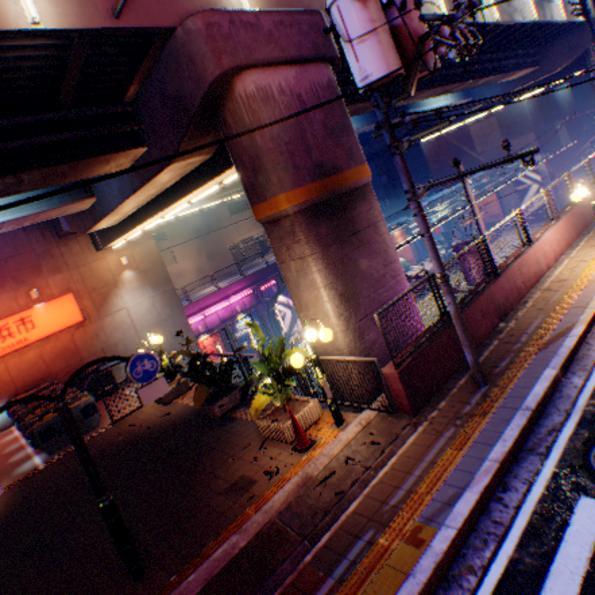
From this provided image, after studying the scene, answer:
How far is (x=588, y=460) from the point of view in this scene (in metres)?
6.61

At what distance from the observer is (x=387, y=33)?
6632 millimetres

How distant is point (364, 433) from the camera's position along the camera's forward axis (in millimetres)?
8687

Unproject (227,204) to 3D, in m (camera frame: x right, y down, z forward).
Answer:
(-9.51, -12.80, 57.09)

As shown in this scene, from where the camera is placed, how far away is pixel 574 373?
8616 millimetres

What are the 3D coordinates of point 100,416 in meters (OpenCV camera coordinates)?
(-6.87, 4.02, 15.56)

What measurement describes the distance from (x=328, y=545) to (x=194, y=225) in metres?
50.7

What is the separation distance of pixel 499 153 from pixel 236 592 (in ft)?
160

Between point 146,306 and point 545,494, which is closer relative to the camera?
point 545,494

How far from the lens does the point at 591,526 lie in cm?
570

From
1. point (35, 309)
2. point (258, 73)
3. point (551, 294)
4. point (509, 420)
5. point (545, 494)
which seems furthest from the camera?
point (35, 309)

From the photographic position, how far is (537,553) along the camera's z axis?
5652 mm

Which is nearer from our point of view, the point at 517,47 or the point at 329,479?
the point at 329,479

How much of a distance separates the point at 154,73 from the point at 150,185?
149 inches

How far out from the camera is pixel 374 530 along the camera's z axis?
262 inches

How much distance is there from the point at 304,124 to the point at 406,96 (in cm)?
307

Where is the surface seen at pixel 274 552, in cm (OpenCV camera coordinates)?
(-35, 369, 687)

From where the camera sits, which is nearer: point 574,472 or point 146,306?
point 574,472

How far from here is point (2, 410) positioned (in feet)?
20.8

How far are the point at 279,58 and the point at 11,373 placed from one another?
758 inches

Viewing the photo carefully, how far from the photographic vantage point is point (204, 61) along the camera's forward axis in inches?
339

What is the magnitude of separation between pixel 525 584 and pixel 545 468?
75.5 inches

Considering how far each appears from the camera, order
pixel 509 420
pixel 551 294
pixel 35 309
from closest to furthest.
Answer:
pixel 509 420, pixel 551 294, pixel 35 309
